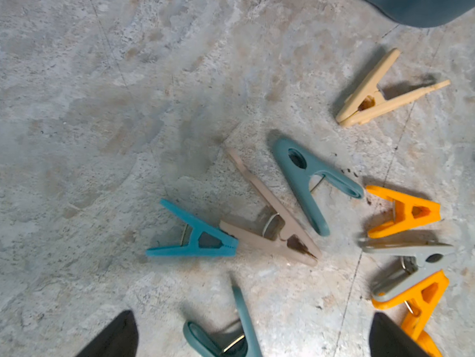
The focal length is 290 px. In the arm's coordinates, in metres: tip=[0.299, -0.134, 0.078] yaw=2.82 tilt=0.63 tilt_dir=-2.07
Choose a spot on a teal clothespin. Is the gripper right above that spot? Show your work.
Teal clothespin: at (230, 356)
Where the gripper would land: (238, 269)
Gap right in the picture ≈ -0.004 m
Gap up in the picture ≈ -0.040 m
Picture right, in the arm's axes = (cos(yaw), sin(yaw)) = (cos(2.82), sin(2.82)) = (-0.949, 0.316)
Picture up, in the arm's axes = (-sin(yaw), cos(yaw)) = (-0.316, -0.949)
Move = gap right · picture right + gap up · picture up = -0.004 · (-0.949, 0.316) + (-0.040) · (-0.316, -0.949) = (0.016, 0.037) m
Goal = tip + move = (0.299, -0.134) + (0.016, 0.037) = (0.315, -0.097) m
Length of the move = √(0.016² + 0.037²) = 0.040 m
Lined up (within 0.02 m)? 0.040 ≥ 0.02, so no
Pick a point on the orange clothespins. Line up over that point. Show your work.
Orange clothespins: at (426, 295)
Where the gripper would land: (238, 269)
Gap right in the picture ≈ 0.113 m
Gap up in the picture ≈ -0.017 m
Picture right, in the arm's axes = (cos(yaw), sin(yaw)) = (cos(2.82), sin(2.82)) = (-0.949, 0.316)
Picture up, in the arm's axes = (-sin(yaw), cos(yaw)) = (-0.316, -0.949)
Move = gap right · picture right + gap up · picture up = 0.113 · (-0.949, 0.316) + (-0.017) · (-0.316, -0.949) = (-0.102, 0.052) m
Goal = tip + move = (0.299, -0.134) + (-0.102, 0.052) = (0.197, -0.082) m
Length of the move = √((-0.102)² + 0.052²) = 0.114 m
Lined up to begin with (within 0.02 m)? 0.114 ≥ 0.02, so no
